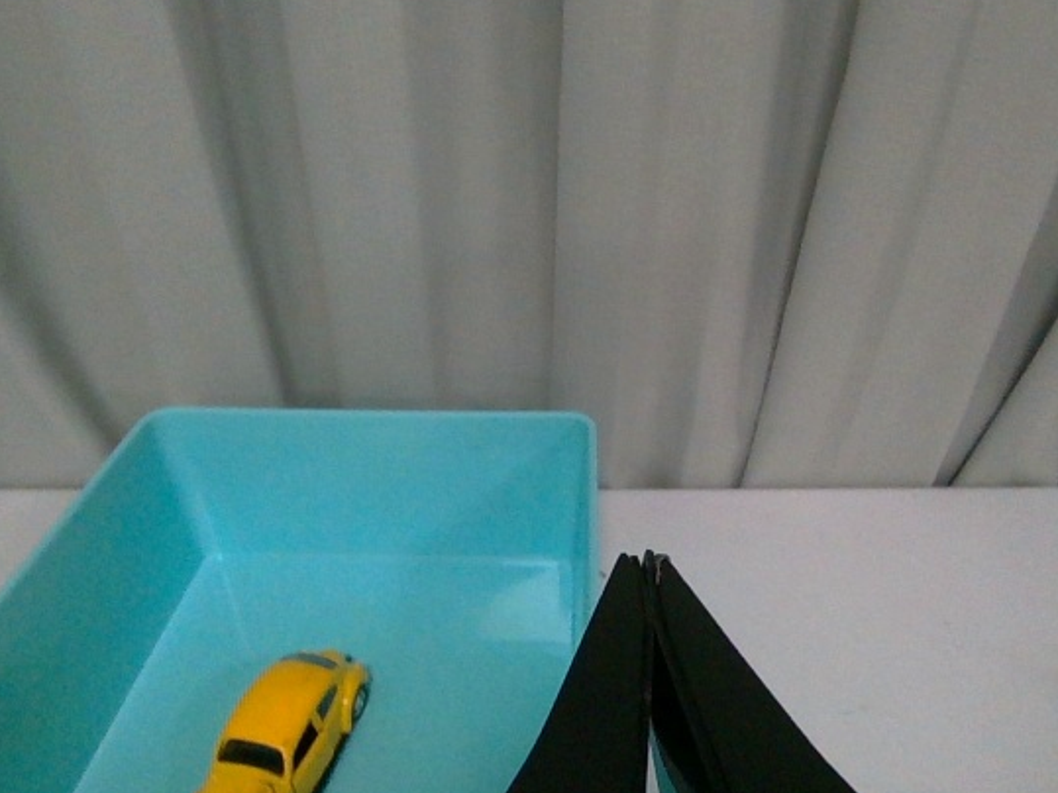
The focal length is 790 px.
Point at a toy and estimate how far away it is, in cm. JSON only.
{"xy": [293, 717], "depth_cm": 32.3}
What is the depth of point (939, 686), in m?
0.402
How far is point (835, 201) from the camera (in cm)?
39.0
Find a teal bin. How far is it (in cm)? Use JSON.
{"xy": [460, 544], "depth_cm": 46.0}
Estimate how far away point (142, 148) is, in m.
0.369
